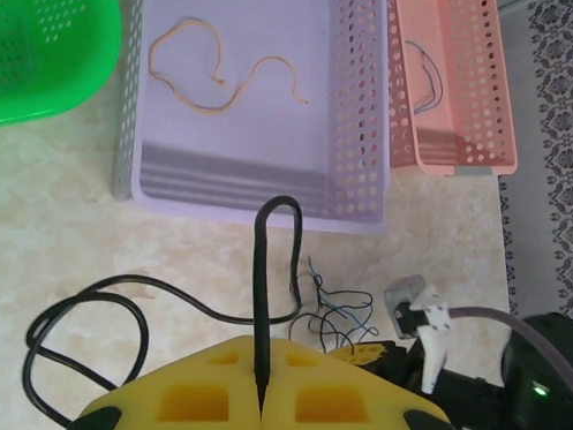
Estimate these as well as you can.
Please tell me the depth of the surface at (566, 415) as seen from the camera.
28 cm

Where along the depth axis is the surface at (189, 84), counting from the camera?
42 cm

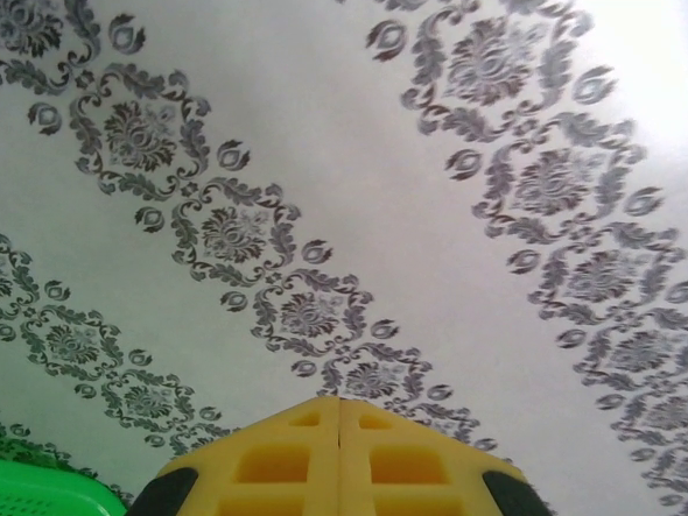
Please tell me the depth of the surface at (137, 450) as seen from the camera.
32 cm

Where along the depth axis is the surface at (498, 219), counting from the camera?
21 cm

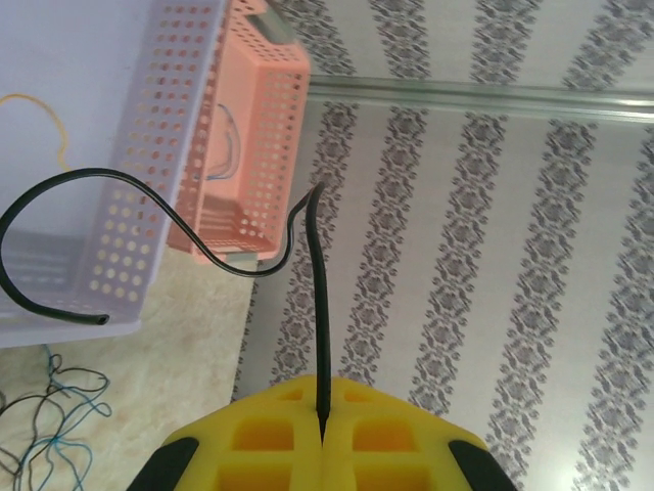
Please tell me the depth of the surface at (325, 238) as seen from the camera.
78 cm

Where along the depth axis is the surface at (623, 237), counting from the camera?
62 cm

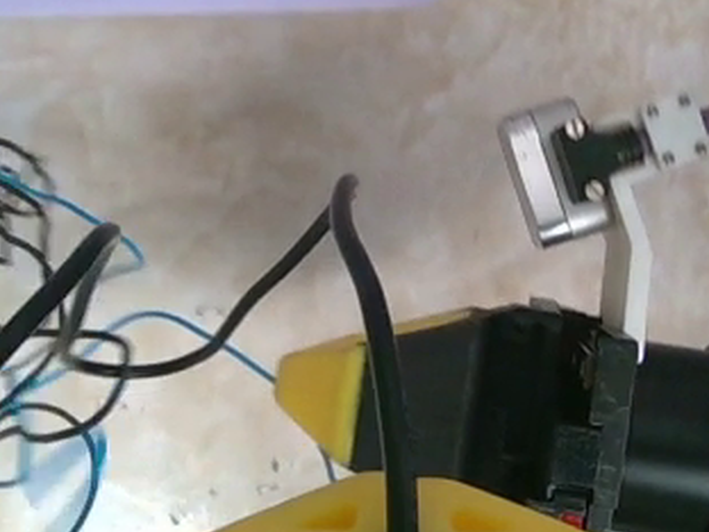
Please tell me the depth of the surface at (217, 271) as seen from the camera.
36 cm

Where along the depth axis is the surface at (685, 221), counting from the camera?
57 cm

